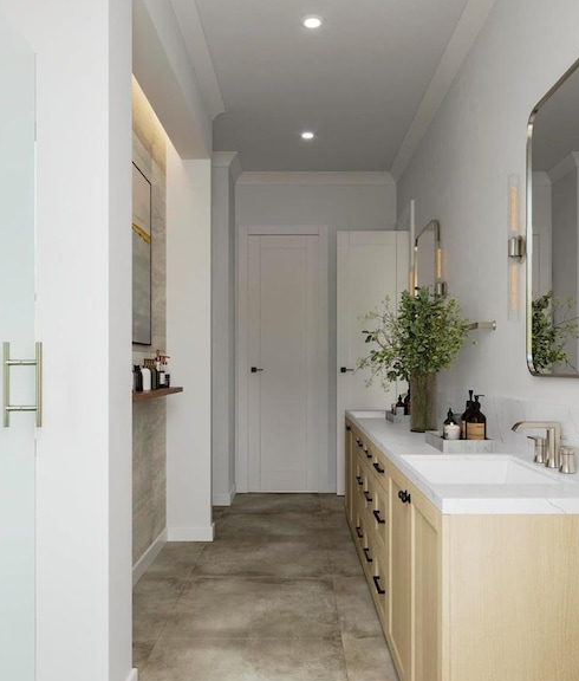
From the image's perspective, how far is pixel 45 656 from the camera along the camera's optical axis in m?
2.05

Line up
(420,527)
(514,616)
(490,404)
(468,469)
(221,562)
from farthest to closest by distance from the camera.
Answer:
(221,562)
(490,404)
(468,469)
(420,527)
(514,616)

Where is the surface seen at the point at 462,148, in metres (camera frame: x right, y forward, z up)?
(0.93, 3.77, 1.03)

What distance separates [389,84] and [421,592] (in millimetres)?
3182

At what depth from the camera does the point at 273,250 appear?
20.6 feet

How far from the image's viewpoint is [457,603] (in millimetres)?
1616

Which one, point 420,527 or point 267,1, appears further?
point 267,1

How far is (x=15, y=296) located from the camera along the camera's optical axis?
194 centimetres

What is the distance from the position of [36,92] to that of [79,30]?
231 millimetres

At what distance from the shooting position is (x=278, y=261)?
6268mm

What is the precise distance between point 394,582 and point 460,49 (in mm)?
2714

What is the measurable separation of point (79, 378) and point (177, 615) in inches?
60.4

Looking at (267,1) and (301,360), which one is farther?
(301,360)

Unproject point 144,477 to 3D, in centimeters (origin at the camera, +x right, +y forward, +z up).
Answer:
(-83, 396, -78)

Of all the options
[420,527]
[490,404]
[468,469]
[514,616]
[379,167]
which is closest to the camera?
[514,616]

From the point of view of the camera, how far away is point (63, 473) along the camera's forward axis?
2.08 metres

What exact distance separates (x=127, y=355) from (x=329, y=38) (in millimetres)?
2165

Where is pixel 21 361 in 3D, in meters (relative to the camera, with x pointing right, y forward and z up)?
(-0.75, 1.96, -0.06)

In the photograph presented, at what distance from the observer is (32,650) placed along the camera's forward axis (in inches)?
79.1

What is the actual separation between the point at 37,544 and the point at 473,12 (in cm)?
296

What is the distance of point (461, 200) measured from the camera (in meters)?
3.78

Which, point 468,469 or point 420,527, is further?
point 468,469

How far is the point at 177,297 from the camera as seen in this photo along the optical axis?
15.2ft
